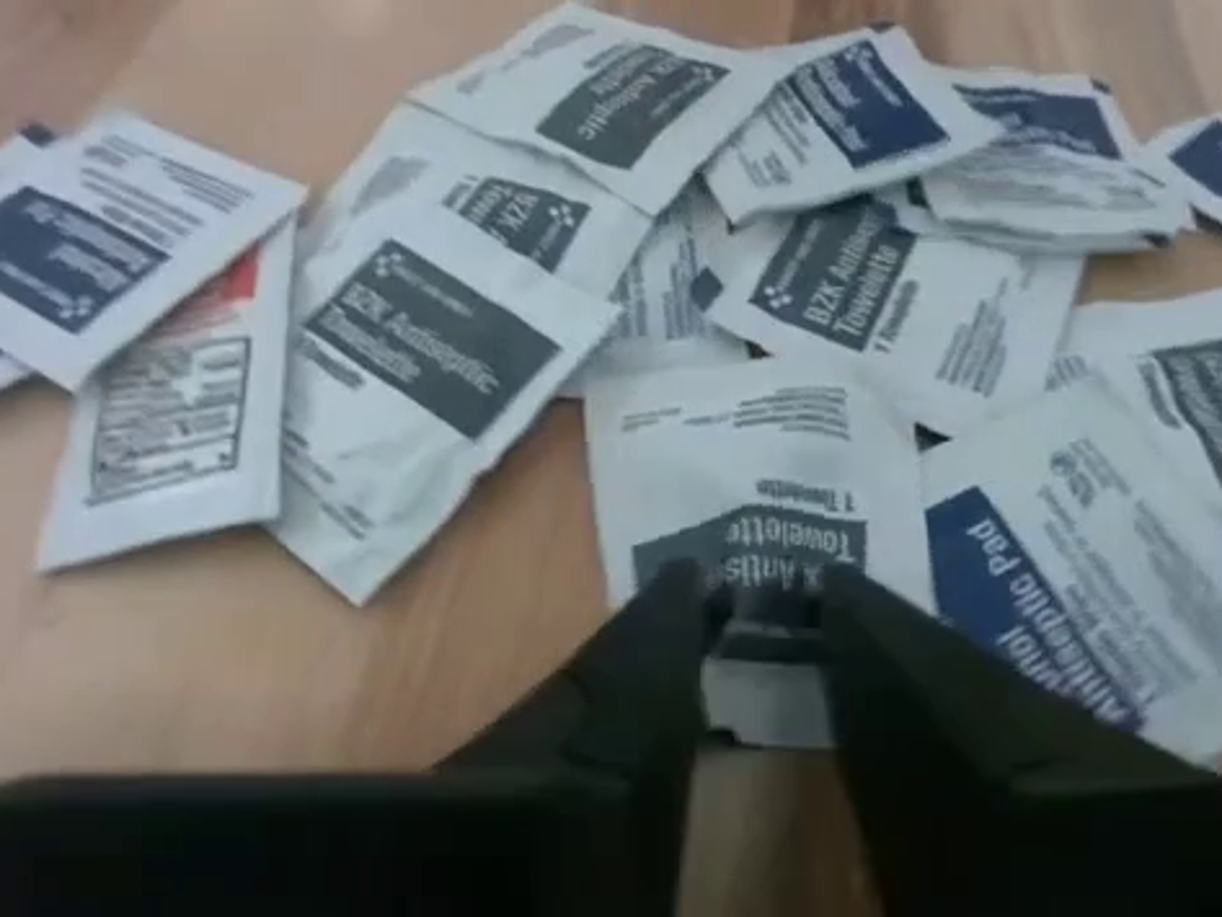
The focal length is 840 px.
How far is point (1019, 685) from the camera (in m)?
0.072
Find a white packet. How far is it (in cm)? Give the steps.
Location: (750, 455)
Opposite edges: (741, 362), (785, 744)
Size in the image = sqrt((785 - 741)**2 + (744 - 362)**2) = 385 px
Actual size ~ 5.3 cm
Depth = focal length * actual size / size in the image = 840 * 5.3 / 385 = 11.6 cm
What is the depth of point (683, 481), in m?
0.116
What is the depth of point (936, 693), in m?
0.071
